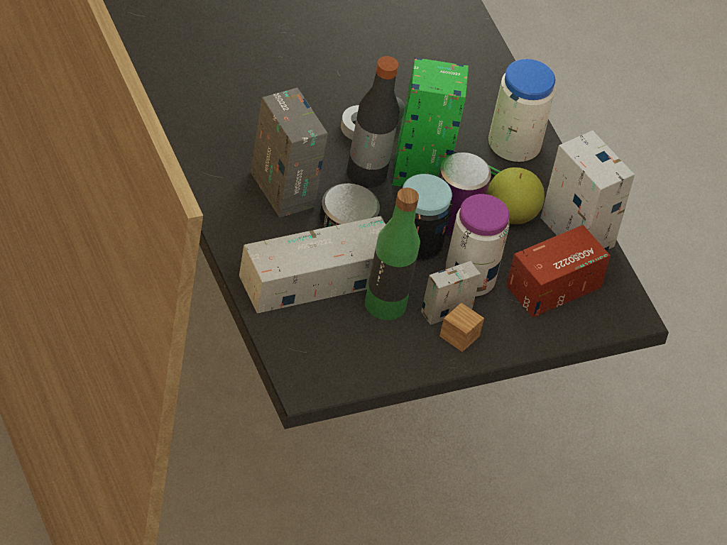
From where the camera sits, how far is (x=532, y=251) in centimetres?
475.1

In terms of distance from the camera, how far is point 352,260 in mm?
4698

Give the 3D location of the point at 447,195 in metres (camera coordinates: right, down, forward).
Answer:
(0.121, -0.111, 4.751)

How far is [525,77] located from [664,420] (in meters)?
0.874

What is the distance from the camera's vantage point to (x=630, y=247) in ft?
18.918

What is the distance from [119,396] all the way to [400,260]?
43.6cm

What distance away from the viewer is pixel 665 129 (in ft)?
19.587

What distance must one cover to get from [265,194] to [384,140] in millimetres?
194

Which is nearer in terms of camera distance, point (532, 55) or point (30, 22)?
point (30, 22)

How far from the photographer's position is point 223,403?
17.765 feet

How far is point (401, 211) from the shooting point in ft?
15.019

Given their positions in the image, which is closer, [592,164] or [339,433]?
[592,164]

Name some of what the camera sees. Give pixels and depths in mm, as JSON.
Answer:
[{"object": "box", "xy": [450, 291], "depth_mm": 4690}]

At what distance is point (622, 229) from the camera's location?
5.792 metres

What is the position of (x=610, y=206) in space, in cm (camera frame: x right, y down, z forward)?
(35.8, -9.5, 478.5)

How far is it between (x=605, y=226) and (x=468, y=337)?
0.289 meters

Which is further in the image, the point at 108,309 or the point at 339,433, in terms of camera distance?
the point at 339,433

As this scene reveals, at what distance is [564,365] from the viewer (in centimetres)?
474.5
